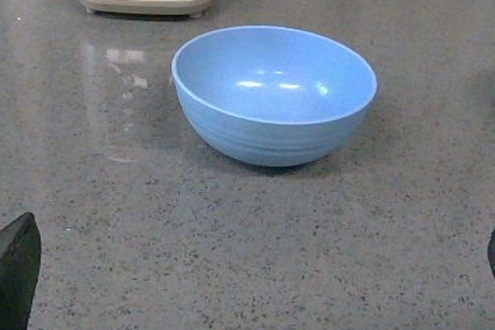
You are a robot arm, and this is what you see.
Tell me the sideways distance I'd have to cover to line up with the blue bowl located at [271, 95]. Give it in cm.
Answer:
Right 4.0 centimetres.
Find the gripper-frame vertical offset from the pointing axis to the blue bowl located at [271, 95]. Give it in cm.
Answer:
Down 12.5 centimetres.
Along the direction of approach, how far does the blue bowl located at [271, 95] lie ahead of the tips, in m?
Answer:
0.298 metres.
